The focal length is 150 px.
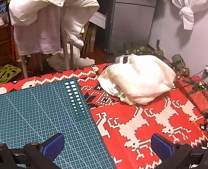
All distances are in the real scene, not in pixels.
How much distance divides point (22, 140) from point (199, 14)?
1.519 m

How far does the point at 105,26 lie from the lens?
1.593 m

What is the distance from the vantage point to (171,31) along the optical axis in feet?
4.794

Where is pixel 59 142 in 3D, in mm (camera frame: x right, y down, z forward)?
(-40, 51, 123)

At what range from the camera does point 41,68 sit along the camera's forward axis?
1.409 m

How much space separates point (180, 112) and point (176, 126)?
6.5 cm

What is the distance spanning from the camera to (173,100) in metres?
0.458

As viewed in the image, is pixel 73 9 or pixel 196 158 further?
pixel 73 9

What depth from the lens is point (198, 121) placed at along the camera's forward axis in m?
0.388

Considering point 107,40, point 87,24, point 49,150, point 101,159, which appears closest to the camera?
point 49,150

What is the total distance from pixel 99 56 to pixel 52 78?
1226mm

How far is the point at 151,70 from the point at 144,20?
4.635 feet

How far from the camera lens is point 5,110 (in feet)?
1.245

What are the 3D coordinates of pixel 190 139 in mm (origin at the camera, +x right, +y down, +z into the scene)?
(237, 145, 340)

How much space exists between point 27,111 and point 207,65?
4.551 feet

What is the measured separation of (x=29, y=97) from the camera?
43.1cm

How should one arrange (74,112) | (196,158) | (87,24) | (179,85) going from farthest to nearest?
(87,24), (179,85), (74,112), (196,158)

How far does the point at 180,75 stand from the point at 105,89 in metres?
1.042

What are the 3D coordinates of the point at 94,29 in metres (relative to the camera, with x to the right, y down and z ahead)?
(-0.104, -0.628, 1.612)

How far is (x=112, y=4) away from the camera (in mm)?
1391

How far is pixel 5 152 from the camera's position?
72 mm

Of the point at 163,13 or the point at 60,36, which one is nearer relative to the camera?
the point at 60,36

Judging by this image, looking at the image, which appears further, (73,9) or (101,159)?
(73,9)
